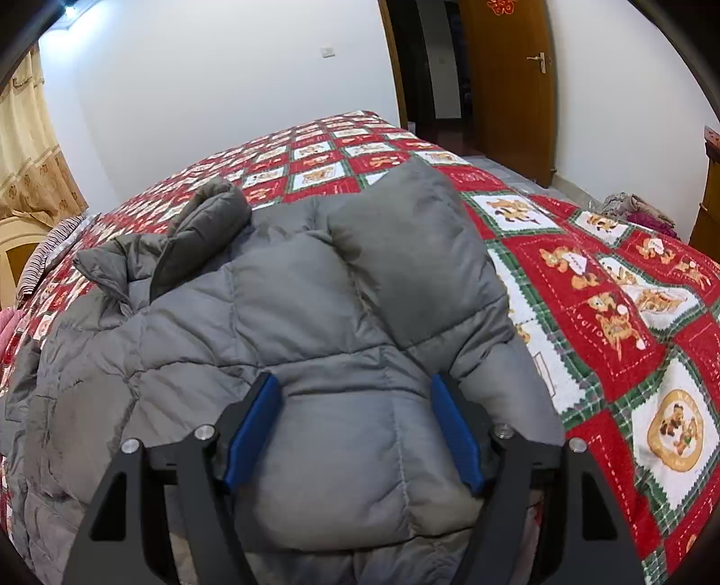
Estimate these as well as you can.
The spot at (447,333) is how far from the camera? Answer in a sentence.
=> In this image, the depth of the spot at (447,333) is roughly 4.0 in.
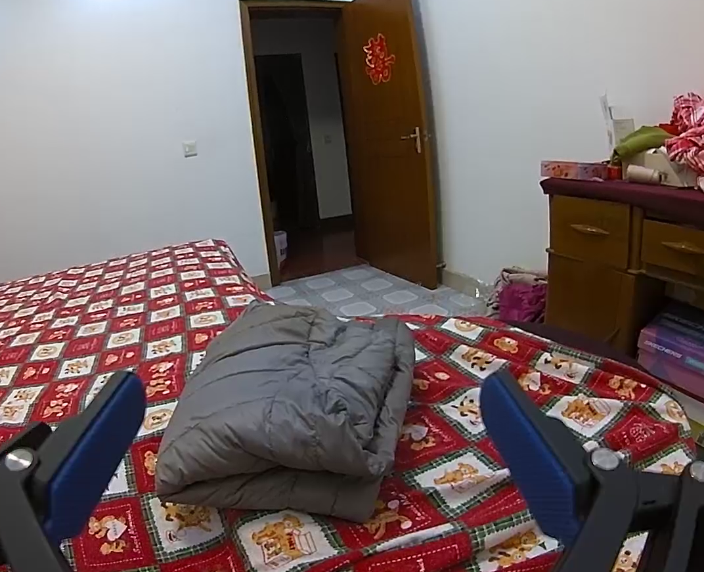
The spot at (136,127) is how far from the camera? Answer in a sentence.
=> In this image, the depth of the spot at (136,127) is roughly 85.8 in.
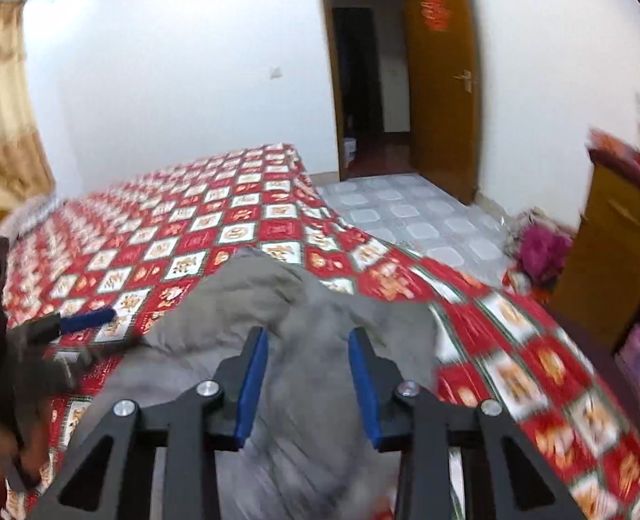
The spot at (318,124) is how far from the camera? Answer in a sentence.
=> In this image, the depth of the spot at (318,124) is roughly 88.2 in.
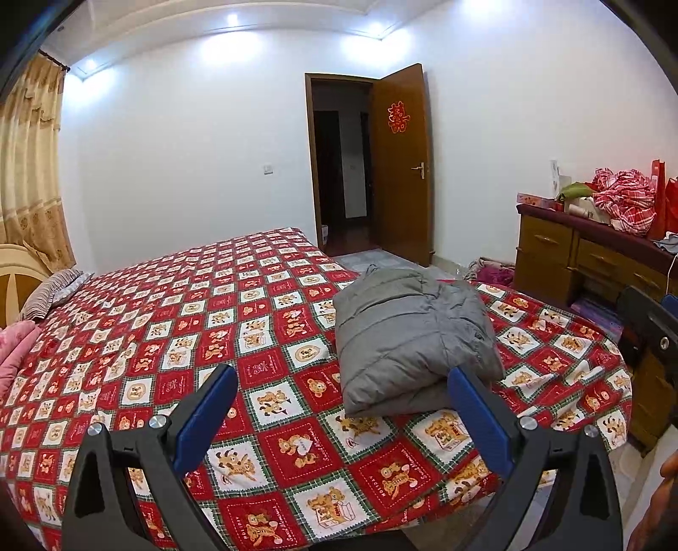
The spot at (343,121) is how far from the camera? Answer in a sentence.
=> In this image, the depth of the spot at (343,121) is roughly 109.5 in.
